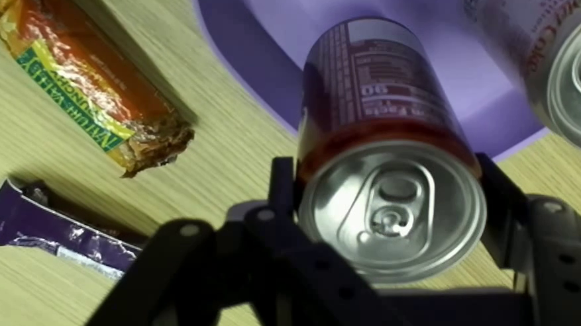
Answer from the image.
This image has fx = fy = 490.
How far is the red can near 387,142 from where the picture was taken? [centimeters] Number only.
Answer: 13
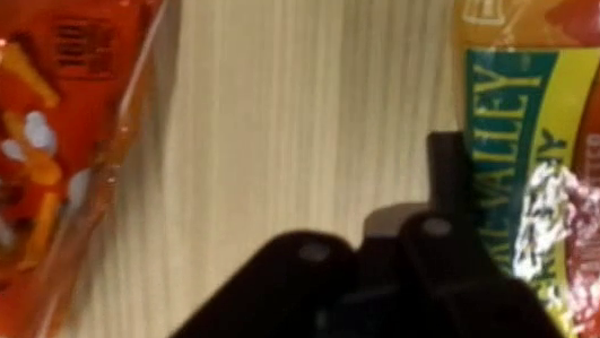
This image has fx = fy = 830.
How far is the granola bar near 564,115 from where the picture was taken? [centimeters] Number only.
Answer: 15
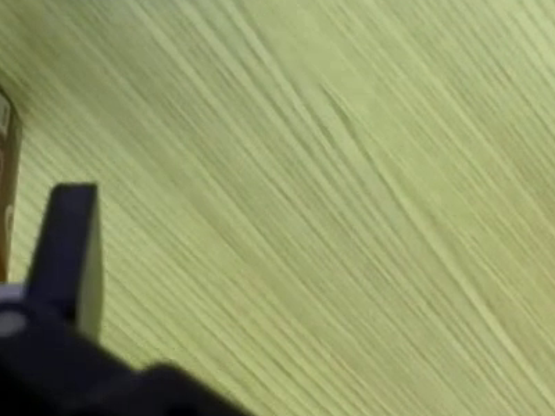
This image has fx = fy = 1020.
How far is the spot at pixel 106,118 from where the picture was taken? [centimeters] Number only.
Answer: 38
